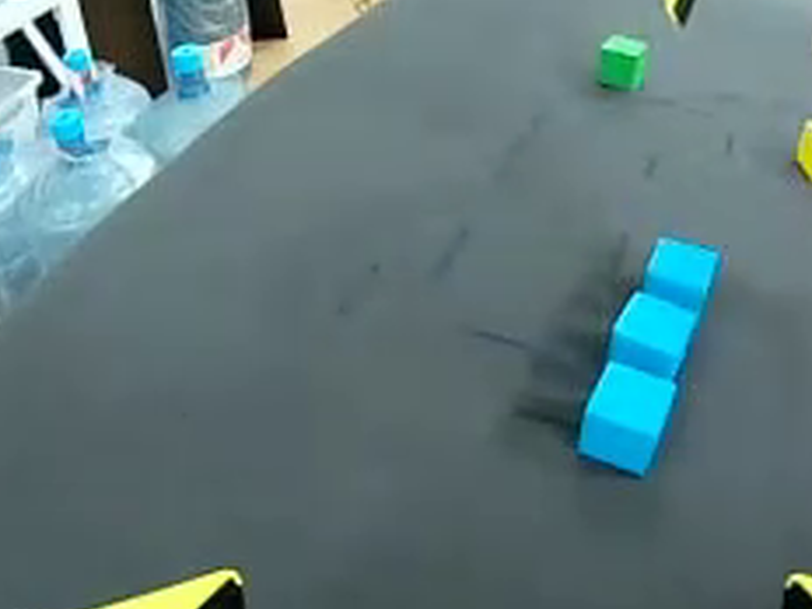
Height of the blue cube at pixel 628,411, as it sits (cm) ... 3
